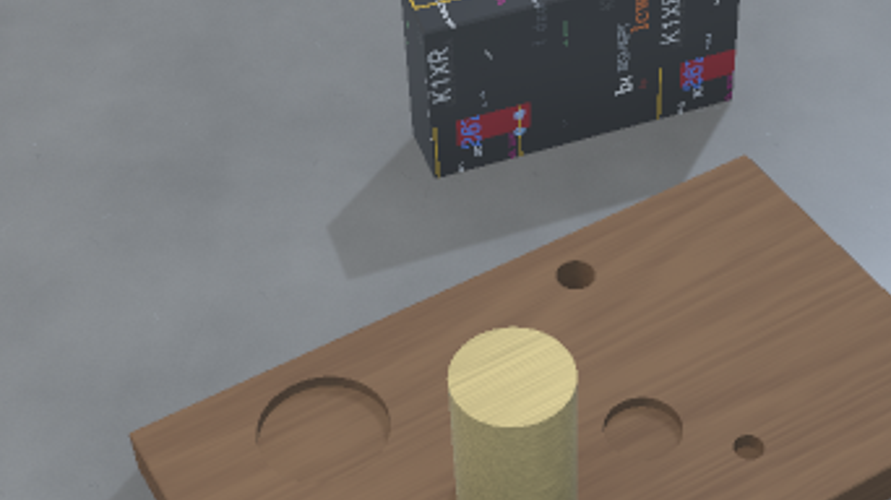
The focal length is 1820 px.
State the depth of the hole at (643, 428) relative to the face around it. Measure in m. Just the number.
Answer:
0.004
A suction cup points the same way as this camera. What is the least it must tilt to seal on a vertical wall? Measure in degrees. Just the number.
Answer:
46
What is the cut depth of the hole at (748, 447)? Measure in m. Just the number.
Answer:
0.005
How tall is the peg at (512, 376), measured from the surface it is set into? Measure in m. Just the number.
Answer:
0.045
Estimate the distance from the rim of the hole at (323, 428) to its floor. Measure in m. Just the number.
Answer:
0.004
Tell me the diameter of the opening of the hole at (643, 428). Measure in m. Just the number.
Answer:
0.020
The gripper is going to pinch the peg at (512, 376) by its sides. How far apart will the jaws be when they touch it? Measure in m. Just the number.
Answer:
0.029
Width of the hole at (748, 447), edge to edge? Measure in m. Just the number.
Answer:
0.008
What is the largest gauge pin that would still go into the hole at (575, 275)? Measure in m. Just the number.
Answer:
0.011
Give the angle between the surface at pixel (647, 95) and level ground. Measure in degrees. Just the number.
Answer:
90
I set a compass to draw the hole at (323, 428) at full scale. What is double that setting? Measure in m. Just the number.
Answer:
0.034
